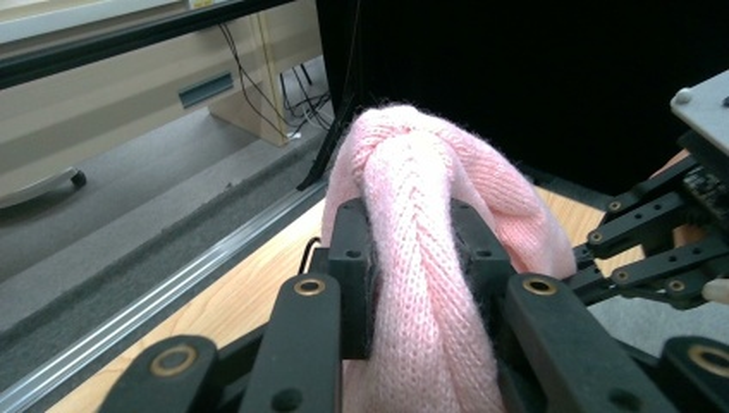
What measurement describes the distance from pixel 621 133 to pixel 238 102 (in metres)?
1.496

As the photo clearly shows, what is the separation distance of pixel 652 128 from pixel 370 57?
87.9 centimetres

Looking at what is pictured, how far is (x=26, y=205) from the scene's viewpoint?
1443mm

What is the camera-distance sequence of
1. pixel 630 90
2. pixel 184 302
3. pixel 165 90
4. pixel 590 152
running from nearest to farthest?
pixel 630 90 < pixel 590 152 < pixel 184 302 < pixel 165 90

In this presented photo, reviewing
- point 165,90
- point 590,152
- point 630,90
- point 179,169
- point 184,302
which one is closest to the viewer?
point 630,90

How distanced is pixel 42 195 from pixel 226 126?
2.600 ft

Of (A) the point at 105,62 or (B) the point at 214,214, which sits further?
(B) the point at 214,214

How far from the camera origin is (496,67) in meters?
1.059

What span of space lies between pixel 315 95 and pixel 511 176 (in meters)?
2.061

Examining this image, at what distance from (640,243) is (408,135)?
0.184m

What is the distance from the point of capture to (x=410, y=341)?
2.85 inches

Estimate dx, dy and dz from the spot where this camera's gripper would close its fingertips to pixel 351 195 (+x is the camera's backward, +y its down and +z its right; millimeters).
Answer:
(-6, -11, -14)

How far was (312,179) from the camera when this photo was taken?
1.513 m

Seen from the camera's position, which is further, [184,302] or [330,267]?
[184,302]

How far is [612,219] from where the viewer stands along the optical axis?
219 millimetres

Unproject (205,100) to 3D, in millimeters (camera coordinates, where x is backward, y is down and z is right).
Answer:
(-1351, -385, -581)

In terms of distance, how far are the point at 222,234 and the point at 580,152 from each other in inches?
45.77

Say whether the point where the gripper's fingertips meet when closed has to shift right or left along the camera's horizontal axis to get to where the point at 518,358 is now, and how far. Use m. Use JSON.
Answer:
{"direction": "right", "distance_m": 0.019}

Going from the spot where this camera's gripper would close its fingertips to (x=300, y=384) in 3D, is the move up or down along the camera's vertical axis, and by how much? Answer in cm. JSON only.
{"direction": "down", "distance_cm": 1.6}

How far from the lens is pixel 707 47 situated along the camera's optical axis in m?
0.741

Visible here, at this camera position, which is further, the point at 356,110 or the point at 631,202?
the point at 356,110

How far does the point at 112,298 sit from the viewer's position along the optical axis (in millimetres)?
1125

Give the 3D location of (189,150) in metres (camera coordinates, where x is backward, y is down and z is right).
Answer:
(-1.706, -0.257, -0.804)

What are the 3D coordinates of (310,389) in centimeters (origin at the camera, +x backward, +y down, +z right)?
(-4.9, 2.4, -0.7)

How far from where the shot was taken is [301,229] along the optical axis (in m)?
0.496

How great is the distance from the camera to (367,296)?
0.079 metres

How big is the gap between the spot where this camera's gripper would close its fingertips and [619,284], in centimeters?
15.0
